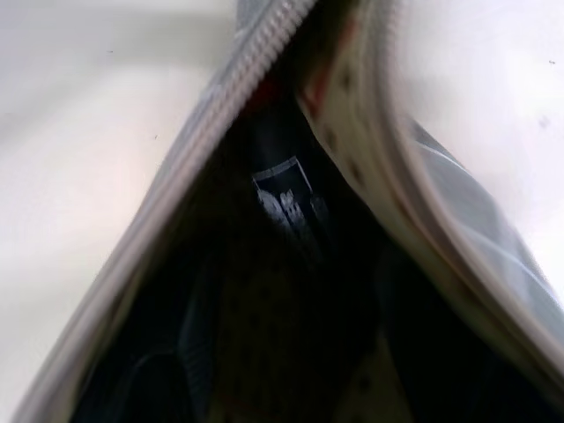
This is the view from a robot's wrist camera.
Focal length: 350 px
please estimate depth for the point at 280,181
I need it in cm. 10.6
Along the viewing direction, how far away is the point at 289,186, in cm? 10.7
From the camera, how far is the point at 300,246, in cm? 11.1
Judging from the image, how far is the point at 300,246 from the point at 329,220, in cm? 1.2
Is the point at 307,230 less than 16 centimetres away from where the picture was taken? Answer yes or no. yes
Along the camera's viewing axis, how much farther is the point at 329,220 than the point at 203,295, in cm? 3.9
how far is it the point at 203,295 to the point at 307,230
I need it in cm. 4.9
